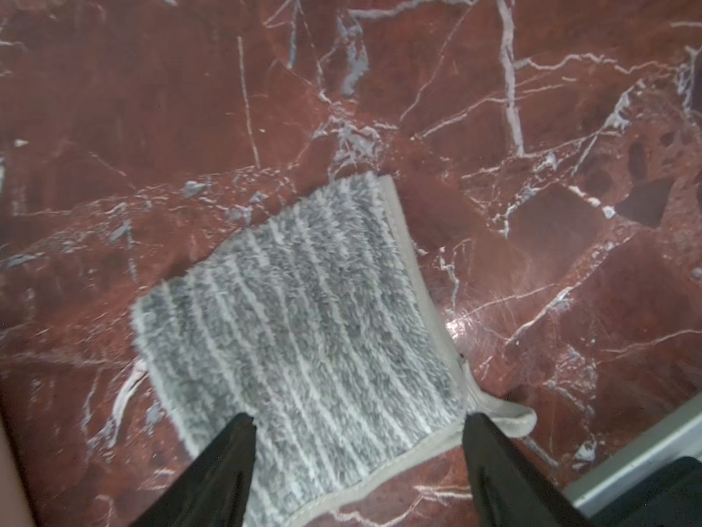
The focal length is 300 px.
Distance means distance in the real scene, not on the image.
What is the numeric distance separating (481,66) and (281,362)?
0.17 metres

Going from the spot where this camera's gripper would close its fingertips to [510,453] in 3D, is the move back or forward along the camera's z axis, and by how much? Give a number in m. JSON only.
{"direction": "back", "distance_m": 0.022}

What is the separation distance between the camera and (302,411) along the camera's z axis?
0.14m

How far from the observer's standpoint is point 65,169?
15.0 centimetres

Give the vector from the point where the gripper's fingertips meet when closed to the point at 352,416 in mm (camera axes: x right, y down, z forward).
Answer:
(-2, 17, 42)

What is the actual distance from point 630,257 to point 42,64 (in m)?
0.31

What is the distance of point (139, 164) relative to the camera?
0.493 feet

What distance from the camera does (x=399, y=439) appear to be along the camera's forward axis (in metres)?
0.14

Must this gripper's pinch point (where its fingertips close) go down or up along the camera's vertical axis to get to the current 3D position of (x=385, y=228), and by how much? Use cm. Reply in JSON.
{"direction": "up", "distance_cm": 6.5}

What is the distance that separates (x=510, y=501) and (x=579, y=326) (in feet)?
0.40

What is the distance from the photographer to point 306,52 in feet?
0.48

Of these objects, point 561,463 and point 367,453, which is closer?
point 367,453

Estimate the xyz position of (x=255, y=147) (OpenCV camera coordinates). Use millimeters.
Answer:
(-48, -55, 150)

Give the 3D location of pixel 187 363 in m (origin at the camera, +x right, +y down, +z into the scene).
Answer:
(-0.069, 0.040, 0.128)

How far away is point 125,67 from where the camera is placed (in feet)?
0.48

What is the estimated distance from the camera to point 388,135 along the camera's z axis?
0.15 meters

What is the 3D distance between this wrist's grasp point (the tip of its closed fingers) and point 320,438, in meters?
0.05

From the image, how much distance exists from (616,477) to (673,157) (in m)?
0.16

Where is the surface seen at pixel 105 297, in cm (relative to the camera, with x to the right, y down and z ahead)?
(-12.4, 1.6, 15.3)

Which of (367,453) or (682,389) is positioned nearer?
(367,453)

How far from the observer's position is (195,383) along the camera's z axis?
0.14m

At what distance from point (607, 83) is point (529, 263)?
96mm

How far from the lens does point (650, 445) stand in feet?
0.52

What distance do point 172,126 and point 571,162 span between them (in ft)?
0.67
